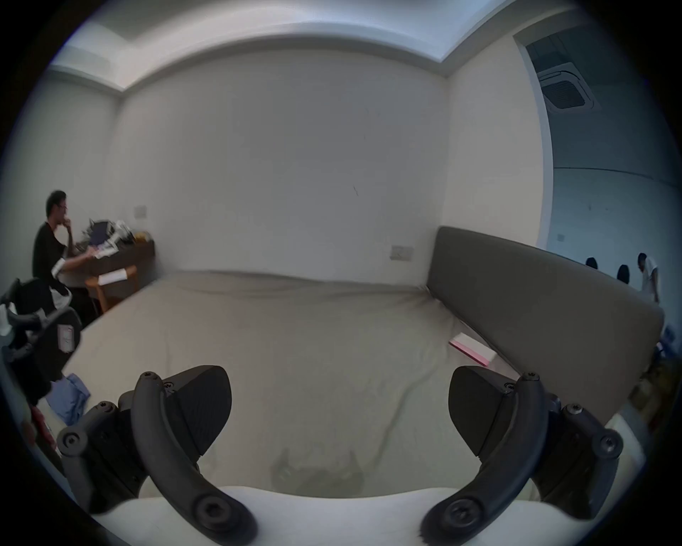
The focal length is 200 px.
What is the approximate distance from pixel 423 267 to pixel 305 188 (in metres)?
1.060

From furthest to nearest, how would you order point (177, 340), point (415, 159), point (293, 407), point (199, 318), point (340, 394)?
point (415, 159) → point (199, 318) → point (177, 340) → point (340, 394) → point (293, 407)

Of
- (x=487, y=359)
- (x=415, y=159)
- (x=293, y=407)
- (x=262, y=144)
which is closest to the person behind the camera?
(x=293, y=407)

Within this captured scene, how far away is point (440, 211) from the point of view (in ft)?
4.527

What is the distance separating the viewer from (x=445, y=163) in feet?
4.127

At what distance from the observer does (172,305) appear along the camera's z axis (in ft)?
2.681

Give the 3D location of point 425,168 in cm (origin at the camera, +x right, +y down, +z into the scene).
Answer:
(62.2, -77.3, 127.1)

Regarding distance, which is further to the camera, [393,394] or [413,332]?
[413,332]

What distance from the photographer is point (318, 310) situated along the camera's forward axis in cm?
100.8

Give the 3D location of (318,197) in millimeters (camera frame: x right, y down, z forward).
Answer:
(-148, -503, 1264)

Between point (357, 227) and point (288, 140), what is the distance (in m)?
0.763

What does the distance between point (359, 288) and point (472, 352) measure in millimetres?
813

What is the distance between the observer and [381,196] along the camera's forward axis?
1.307 meters

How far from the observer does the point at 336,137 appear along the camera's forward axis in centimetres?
114.9

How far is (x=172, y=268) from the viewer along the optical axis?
1271mm

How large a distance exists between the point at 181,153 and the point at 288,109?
0.865 meters

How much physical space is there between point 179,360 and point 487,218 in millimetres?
1571

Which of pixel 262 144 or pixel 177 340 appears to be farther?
pixel 262 144

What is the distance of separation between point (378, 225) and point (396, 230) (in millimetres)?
145

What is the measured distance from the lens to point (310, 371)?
0.608 metres

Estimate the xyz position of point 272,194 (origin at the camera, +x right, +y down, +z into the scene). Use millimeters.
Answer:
(-457, -524, 1219)

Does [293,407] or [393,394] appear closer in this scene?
[293,407]

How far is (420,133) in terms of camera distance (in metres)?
1.183
